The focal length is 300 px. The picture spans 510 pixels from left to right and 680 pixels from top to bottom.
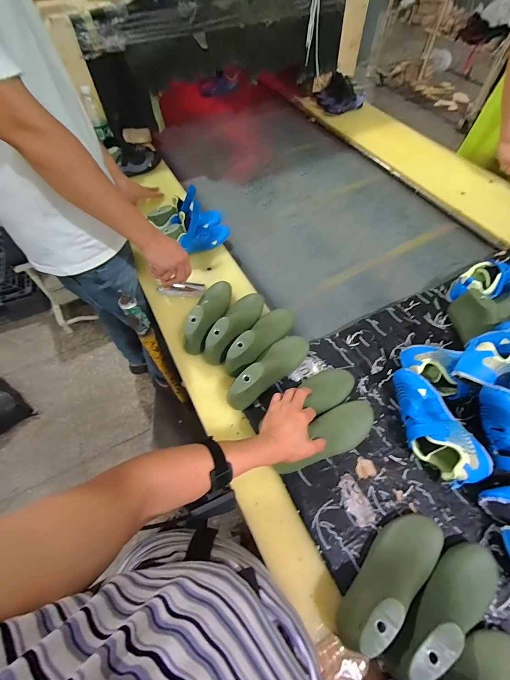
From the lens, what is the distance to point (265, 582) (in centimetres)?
38.7

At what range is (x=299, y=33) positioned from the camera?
1.198 metres

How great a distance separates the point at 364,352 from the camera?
68.1 cm

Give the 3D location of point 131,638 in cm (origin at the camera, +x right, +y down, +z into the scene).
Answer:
(-6.9, 16.9, 16.9)

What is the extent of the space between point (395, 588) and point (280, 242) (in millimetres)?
829

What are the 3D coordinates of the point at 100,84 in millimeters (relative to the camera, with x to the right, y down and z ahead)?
(-539, -890, 1041)

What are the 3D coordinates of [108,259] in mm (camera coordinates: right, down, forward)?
(-361, -199, 736)

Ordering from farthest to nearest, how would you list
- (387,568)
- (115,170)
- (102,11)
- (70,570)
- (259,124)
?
(259,124), (102,11), (115,170), (387,568), (70,570)

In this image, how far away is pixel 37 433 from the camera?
1276 mm

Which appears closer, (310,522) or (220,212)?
(310,522)

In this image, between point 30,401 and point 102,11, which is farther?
point 30,401

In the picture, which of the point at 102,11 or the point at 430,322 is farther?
the point at 102,11

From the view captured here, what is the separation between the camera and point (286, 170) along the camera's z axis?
1.169 metres

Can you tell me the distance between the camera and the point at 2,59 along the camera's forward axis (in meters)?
0.441

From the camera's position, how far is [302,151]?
1.288 m

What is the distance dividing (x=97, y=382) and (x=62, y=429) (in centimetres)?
23.6

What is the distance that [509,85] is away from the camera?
899 mm

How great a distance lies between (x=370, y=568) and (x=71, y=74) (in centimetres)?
152.1

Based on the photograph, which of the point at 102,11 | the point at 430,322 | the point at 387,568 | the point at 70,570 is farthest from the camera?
the point at 102,11

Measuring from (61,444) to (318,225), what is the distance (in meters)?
1.378

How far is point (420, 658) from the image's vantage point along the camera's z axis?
359mm

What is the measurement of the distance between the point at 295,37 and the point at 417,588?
5.777 feet

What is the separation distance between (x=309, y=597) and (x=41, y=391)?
50.17 inches
